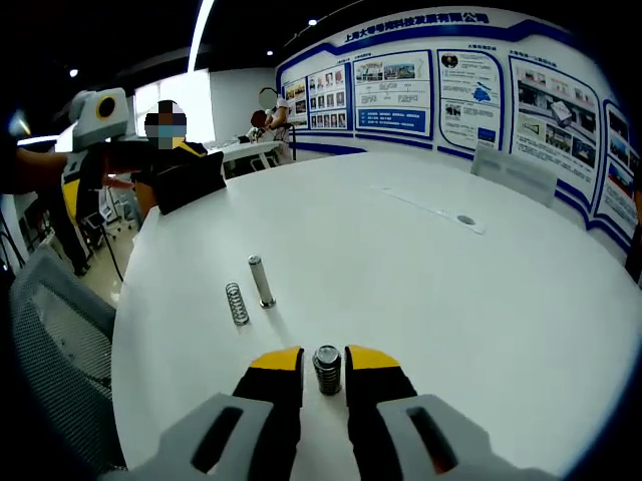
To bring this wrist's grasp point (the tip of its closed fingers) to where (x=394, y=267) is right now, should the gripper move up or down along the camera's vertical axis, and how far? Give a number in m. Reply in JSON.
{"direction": "up", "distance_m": 0.039}

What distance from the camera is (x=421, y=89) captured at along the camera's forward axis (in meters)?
1.565

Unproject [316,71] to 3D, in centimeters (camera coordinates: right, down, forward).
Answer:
(-13.1, -291.8, 259.4)

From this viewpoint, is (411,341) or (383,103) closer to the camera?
(411,341)

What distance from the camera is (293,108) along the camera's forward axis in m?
3.535

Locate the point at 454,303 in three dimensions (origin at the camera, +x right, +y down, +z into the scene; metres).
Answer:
(0.139, 0.059, 0.190)

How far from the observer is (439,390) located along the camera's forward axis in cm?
11.7

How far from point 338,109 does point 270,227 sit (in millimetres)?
3081

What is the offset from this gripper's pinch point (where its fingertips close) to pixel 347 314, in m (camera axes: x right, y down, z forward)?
(0.018, 0.001, 0.067)

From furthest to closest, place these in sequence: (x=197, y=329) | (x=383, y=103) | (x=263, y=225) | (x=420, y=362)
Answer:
(x=383, y=103), (x=263, y=225), (x=197, y=329), (x=420, y=362)

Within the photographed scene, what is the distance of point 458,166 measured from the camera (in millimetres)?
1673

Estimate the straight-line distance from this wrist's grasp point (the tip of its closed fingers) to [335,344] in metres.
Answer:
0.045

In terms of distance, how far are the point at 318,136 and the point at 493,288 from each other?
3.681 metres

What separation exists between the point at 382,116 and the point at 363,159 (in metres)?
1.866

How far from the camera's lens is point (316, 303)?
0.678 feet

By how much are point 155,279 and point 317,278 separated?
0.243 m

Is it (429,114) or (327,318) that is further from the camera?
(429,114)

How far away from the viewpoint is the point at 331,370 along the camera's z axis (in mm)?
104

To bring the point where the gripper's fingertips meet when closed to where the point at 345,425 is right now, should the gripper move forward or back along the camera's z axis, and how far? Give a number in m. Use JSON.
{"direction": "back", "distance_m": 0.019}

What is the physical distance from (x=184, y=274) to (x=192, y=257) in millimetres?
43

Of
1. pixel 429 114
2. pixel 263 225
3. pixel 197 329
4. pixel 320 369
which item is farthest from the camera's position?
pixel 429 114

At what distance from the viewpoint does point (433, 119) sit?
1.650 meters

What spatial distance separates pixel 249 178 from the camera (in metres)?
0.658

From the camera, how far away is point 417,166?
74.5 centimetres

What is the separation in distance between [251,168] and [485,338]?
252.2 cm

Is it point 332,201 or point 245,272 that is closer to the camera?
point 245,272

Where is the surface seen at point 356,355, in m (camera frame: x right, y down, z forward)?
(0.015, 0.051, 0.091)
